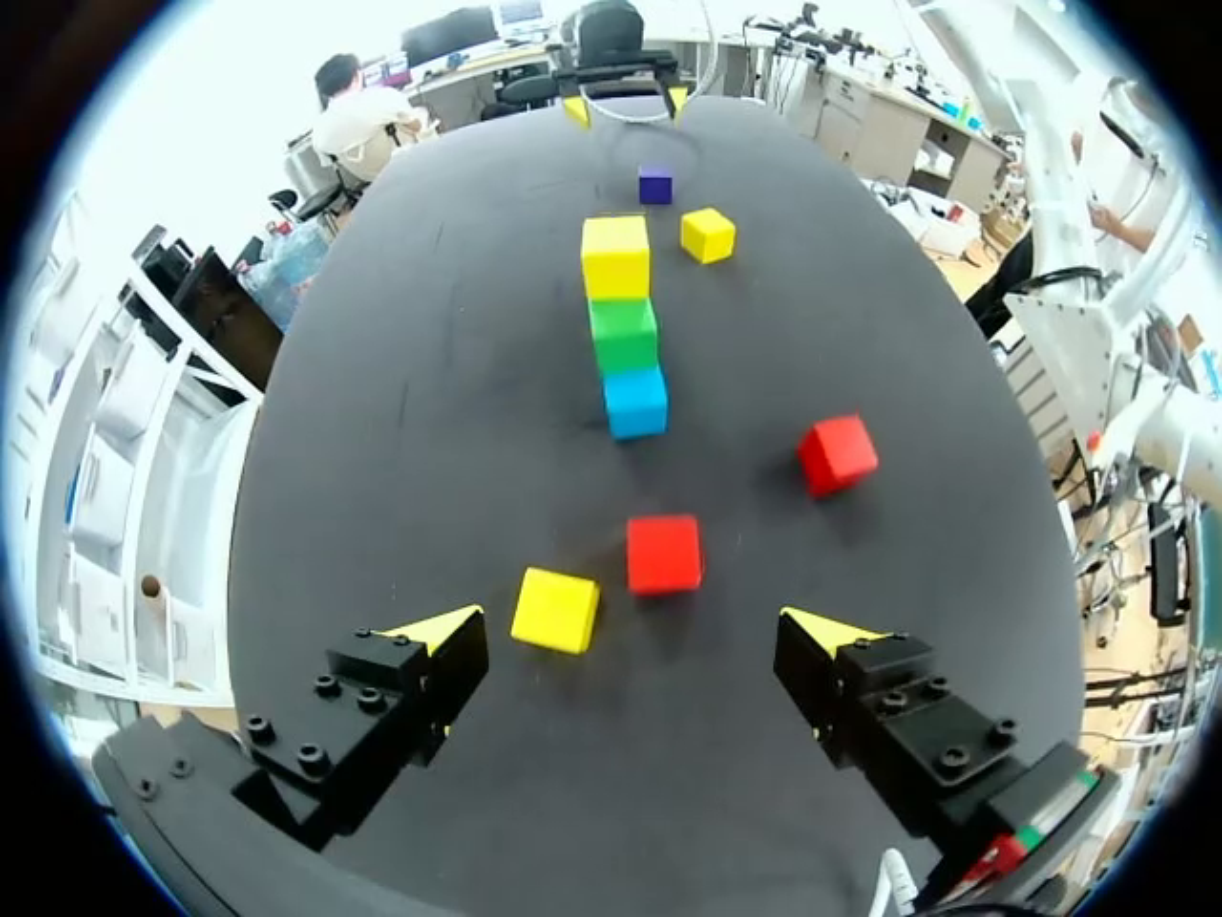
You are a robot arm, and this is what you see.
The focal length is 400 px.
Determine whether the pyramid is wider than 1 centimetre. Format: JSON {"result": true}
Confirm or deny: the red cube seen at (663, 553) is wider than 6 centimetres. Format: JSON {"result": false}
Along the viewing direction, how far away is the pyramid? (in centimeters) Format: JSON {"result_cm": 17.8}
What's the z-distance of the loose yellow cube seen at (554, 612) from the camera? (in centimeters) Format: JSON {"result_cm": 15.9}
